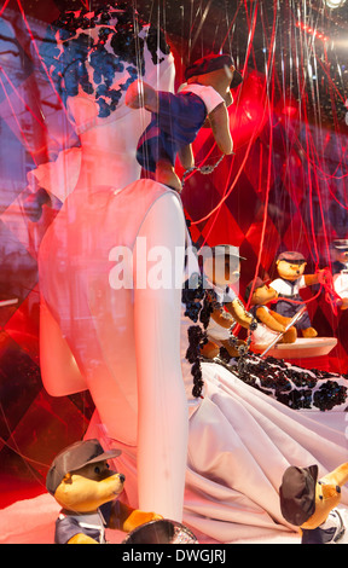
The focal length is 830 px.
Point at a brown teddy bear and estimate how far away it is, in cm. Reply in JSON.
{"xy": [90, 496], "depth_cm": 126.4}
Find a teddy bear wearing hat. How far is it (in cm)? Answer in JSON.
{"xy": [185, 116], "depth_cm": 152.4}
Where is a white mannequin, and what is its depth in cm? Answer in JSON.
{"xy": [151, 307], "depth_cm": 138.4}
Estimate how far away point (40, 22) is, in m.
1.595
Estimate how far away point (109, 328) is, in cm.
146.4
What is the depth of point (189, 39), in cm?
188.4
